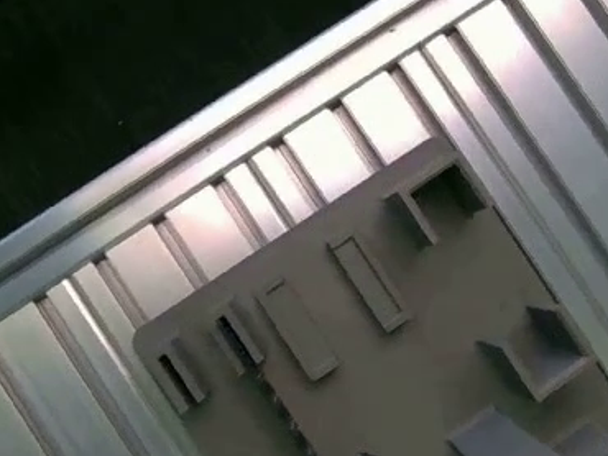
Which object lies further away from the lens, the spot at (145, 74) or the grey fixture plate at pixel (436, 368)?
The spot at (145, 74).

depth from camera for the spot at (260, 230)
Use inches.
14.5 in.

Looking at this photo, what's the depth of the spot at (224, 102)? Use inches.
14.6 in.

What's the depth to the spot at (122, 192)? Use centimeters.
36.7 cm.

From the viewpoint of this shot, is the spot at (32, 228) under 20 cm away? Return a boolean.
False

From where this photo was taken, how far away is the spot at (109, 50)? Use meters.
1.195 m.

